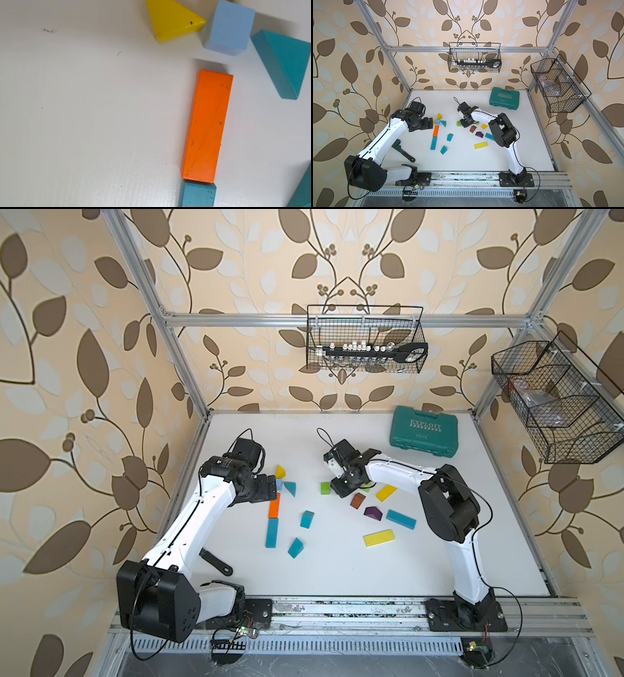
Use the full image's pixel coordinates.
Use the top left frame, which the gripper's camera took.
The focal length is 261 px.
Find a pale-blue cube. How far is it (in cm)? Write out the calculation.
Position in the image: (230, 26)
Endpoints: (207, 22), (249, 35)
Apparent size = √((249 - 207)² + (35 - 22)²) = 44 px
Actual size ≈ 3.4 cm
Depth = focal length · actual size / apparent size = 261 · 3.4 / 44 = 20.2 cm
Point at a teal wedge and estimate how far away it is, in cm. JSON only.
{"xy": [284, 63], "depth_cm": 20.2}
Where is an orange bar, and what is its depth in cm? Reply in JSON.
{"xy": [207, 125], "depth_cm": 22.2}
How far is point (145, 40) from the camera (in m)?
0.225
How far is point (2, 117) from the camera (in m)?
0.231
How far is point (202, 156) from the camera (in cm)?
22.6
